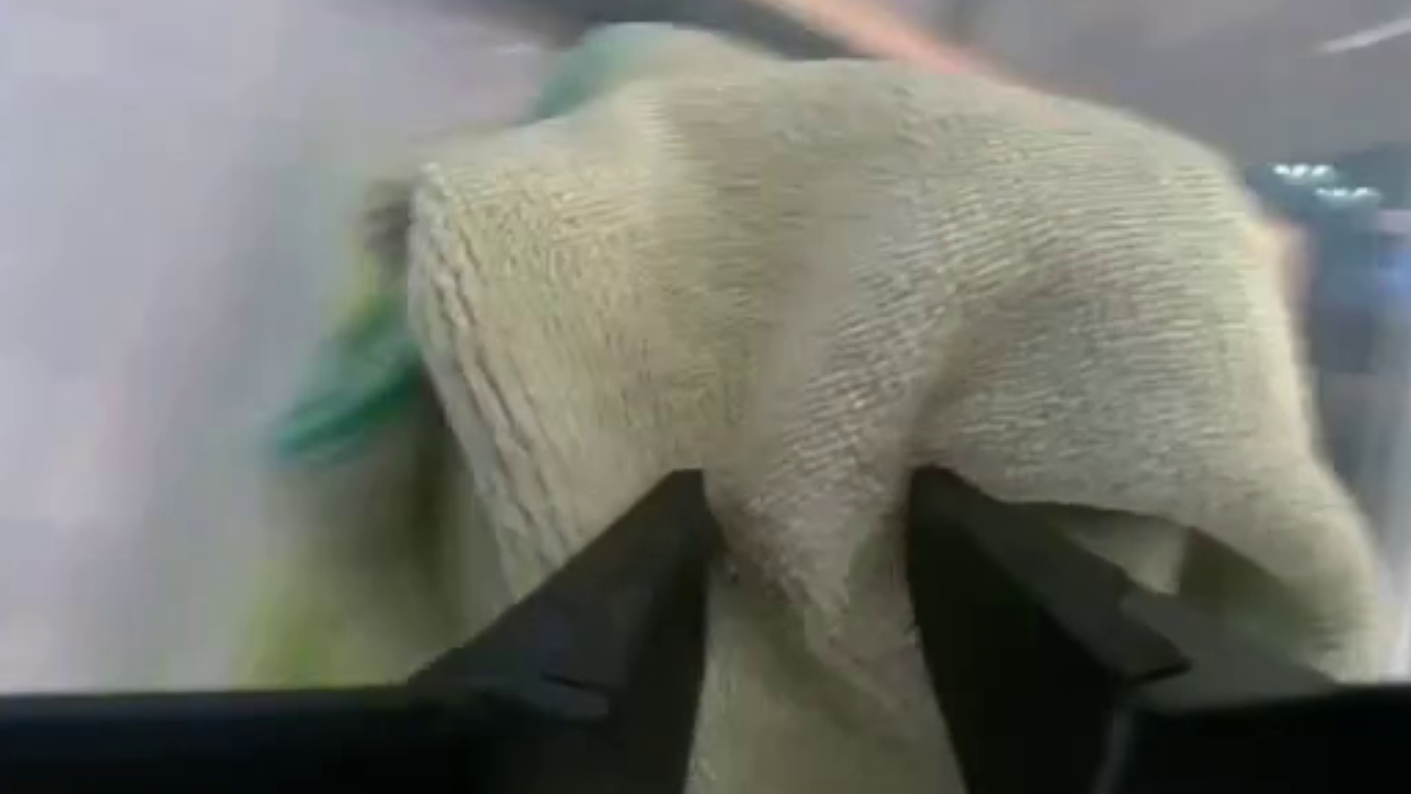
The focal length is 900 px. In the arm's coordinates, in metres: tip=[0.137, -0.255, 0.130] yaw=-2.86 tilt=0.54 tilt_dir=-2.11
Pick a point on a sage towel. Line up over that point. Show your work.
Sage towel: pixel (938, 326)
Going straight down, the gripper lands at: (814, 504)
Offset right in the picture ~ 0.010 m
Offset up in the picture ~ 0.021 m
Picture right, in the arm's axes = (cos(yaw), sin(yaw)) = (cos(-2.86), sin(-2.86)) = (-0.961, -0.278)
Picture up, in the arm's axes = (-sin(yaw), cos(yaw)) = (0.278, -0.961)
Move = offset right * picture right + offset up * picture up = 0.010 * (-0.961, -0.278) + 0.021 * (0.278, -0.961) = (-0.004, -0.023) m
Target = tip + move = (0.137, -0.255) + (-0.004, -0.023) = (0.133, -0.278) m
Distance to move = sqrt((-0.004)**2 + (-0.023)**2) = 0.023 m
Already lined up (within 0.02 m)? 0.023 >= 0.02, so no
